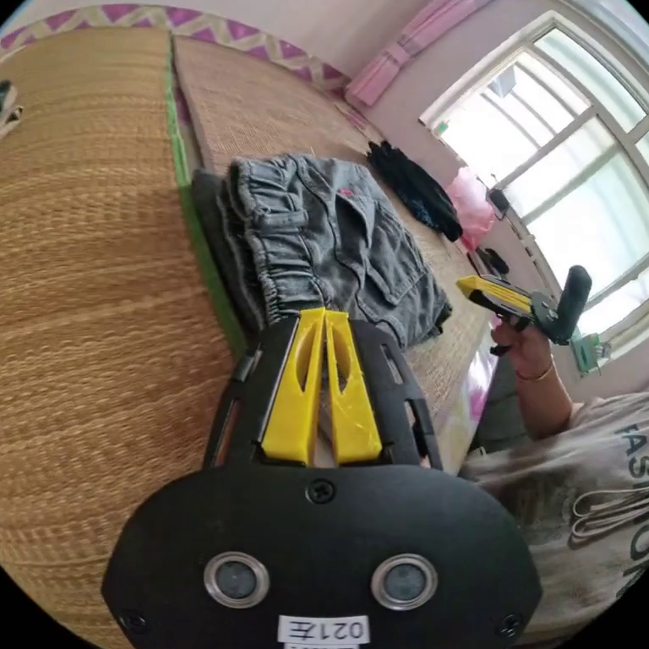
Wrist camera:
Query: I'd like the distance from the camera to point (488, 250). Give it in cm.
Result: roughly 161.0 centimeters
Query: Is point (428, 155) or point (483, 216) the nearer one?
Result: point (483, 216)
Query: Need the closer of point (457, 270) and point (236, 339) to the camera.
Result: point (236, 339)
Query: Tell me the distance between the camera and point (159, 123). Give it in cm.
Result: roughly 27.7 centimeters
